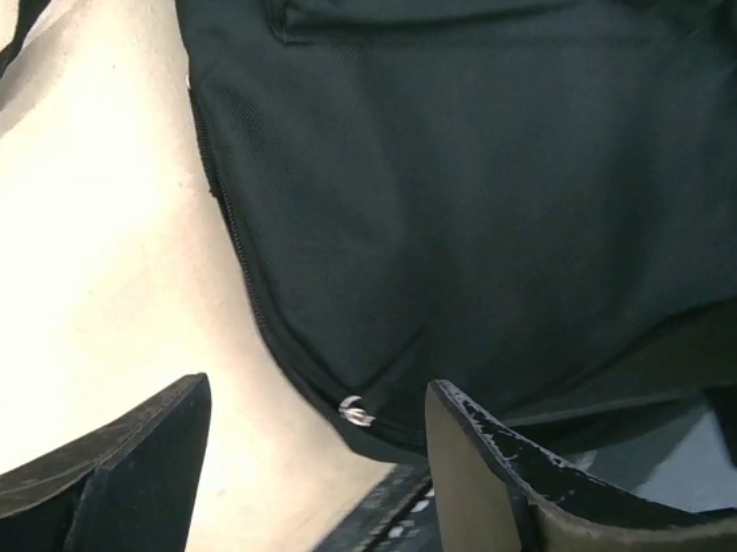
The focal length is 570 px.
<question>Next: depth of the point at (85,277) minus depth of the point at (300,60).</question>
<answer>4.2 centimeters</answer>
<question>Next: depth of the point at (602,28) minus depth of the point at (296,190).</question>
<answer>3.7 centimeters</answer>
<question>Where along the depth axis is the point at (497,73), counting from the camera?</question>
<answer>26.3 centimeters</answer>
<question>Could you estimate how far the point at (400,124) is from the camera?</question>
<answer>25.2 centimeters</answer>
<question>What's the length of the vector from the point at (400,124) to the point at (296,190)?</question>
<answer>5.5 centimeters</answer>
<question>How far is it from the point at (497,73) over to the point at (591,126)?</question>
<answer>5.6 centimeters</answer>
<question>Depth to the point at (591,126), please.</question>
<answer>28.0 centimeters</answer>
